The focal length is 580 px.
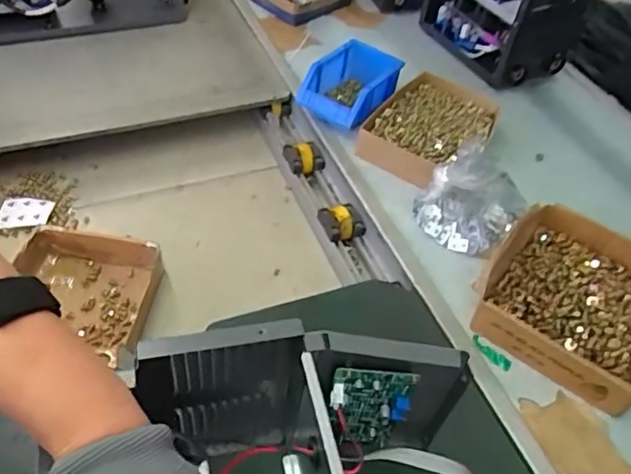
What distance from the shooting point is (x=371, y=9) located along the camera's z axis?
49.04 inches

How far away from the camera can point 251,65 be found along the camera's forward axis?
1.074m

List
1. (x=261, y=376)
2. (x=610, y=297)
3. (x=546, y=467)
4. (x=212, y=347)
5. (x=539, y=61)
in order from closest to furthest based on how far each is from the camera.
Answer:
1. (x=212, y=347)
2. (x=261, y=376)
3. (x=546, y=467)
4. (x=610, y=297)
5. (x=539, y=61)

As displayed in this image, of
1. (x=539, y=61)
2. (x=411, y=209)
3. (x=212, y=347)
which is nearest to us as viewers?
(x=212, y=347)

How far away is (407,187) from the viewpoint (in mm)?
860

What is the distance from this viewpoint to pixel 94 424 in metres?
0.278

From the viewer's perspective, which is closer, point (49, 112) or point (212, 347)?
point (212, 347)

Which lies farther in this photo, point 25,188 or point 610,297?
point 25,188

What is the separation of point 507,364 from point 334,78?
583 mm

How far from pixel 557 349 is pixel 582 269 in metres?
0.155

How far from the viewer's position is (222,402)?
19.64 inches

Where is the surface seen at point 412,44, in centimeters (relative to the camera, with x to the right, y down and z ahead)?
(18.9, -37.6, 115.3)

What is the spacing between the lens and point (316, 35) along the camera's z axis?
114.3cm

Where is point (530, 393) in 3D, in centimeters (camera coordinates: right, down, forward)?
(23.6, 17.2, 65.7)

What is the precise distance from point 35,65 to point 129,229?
41.2 centimetres

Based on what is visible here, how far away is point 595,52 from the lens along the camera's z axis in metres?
1.274

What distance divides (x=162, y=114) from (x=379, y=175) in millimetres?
404

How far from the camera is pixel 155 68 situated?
1068 millimetres

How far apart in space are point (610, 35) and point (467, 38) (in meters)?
0.463

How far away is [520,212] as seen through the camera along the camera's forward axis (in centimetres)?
79.7

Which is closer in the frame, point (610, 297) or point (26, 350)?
point (26, 350)

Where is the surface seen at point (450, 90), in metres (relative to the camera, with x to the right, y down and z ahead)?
(0.223, -0.243, 0.981)

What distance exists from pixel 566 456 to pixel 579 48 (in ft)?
3.025
